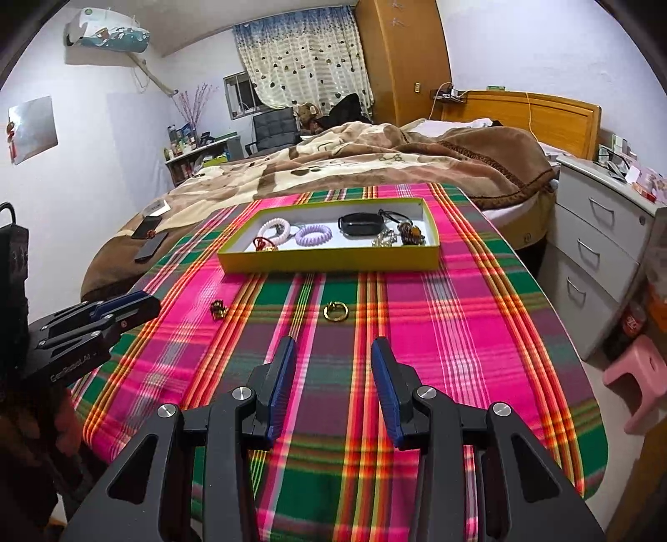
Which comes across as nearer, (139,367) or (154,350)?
(139,367)

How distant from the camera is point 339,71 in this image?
207.8 centimetres

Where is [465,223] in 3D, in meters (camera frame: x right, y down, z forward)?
(0.210, -0.088, 0.357)

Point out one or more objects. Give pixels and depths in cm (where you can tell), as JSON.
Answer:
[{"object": "pink coil band", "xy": [274, 230]}, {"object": "black wristband", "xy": [361, 223], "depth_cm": 35.0}, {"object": "gold ring", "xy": [336, 311]}, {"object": "yellow-green tray", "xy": [329, 261], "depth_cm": 29.3}, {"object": "lilac coil band", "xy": [314, 234]}]

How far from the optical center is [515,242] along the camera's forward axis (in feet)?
2.288

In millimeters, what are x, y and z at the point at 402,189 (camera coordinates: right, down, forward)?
(150, -191, 507)

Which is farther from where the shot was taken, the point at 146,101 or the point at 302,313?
the point at 146,101

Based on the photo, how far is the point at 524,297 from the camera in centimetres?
21.5

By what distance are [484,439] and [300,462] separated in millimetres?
123

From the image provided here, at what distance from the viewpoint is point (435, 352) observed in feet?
0.632

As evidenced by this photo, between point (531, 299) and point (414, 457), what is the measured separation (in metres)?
0.201

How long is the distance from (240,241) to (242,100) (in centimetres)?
278.0

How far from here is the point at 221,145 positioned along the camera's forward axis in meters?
2.188

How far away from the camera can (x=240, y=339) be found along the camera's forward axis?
23.7cm

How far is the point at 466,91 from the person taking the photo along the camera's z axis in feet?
4.268

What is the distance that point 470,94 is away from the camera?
1.283 meters

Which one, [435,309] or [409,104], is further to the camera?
[409,104]

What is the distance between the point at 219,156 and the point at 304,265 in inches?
98.67
